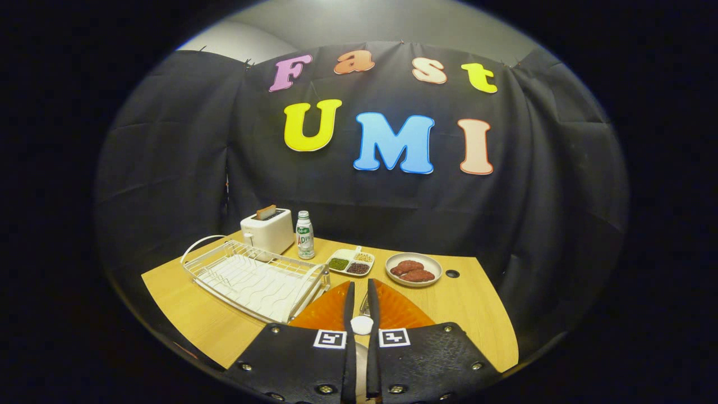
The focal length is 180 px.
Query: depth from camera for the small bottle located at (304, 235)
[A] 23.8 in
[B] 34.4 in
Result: A
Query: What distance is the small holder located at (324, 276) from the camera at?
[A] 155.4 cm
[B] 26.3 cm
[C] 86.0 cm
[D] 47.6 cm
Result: D
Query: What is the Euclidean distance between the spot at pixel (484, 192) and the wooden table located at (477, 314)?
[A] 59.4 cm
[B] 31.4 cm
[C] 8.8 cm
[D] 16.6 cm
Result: A
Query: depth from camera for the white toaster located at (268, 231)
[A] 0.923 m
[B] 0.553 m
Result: B
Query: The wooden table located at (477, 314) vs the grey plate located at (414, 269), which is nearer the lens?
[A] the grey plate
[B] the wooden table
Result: B
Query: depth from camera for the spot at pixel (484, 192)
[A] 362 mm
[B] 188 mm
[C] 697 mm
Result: C
